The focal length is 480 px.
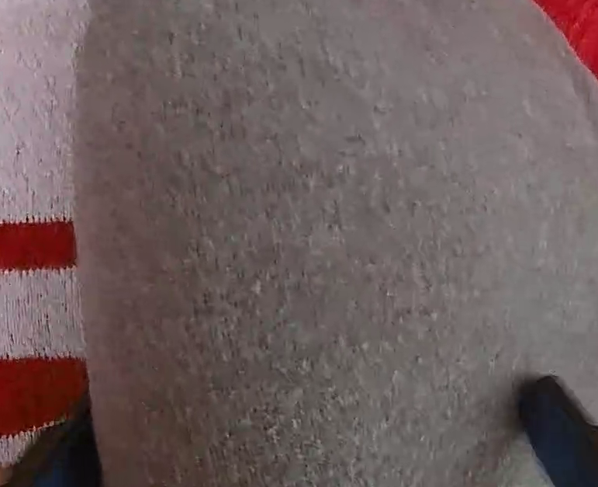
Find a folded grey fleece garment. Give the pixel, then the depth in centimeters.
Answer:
(350, 209), 9.3 centimeters

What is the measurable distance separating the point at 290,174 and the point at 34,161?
71 mm

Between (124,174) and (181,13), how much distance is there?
1.29 inches

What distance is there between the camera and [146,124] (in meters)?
0.082

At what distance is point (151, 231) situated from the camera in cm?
8.0

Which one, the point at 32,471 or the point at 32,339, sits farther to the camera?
the point at 32,339

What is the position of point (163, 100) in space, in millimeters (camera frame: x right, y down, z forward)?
(-25, -26, 83)

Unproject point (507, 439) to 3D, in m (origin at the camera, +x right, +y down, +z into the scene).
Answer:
(0.051, 0.049, 0.104)

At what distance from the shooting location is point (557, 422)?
9.2 centimetres

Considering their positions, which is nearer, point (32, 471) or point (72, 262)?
point (32, 471)

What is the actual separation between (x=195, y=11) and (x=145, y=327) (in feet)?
0.195

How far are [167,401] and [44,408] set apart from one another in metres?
0.051

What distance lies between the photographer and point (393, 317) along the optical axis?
94 millimetres

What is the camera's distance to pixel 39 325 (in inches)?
4.16

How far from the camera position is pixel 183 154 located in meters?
0.083

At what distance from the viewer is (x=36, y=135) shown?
0.362 ft

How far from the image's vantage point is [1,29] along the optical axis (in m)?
0.108
